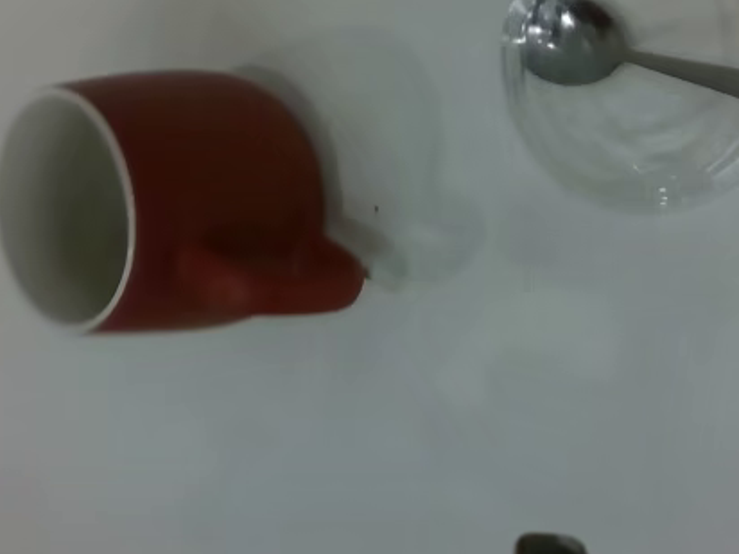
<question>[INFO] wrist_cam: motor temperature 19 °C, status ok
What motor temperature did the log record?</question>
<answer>19 °C</answer>
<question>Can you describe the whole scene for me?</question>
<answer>A red mug with a pale inside is on a plain white surface at the left. At the upper right is a clear glass dish with a metal spoon in it, partly cut off by the edge of the photo. A small dark shape pokes in at the bottom edge, and the picture is a bit blurry.</answer>
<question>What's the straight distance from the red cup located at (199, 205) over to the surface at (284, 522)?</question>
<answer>0.154 m</answer>
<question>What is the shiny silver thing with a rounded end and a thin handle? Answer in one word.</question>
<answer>Spoon</answer>
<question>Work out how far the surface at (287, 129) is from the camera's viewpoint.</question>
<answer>0.391 m</answer>
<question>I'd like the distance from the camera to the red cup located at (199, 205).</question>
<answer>0.346 m</answer>
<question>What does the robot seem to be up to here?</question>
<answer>It may be about to handle the red mug or the glass dish, but the exact task isn't clear.</answer>
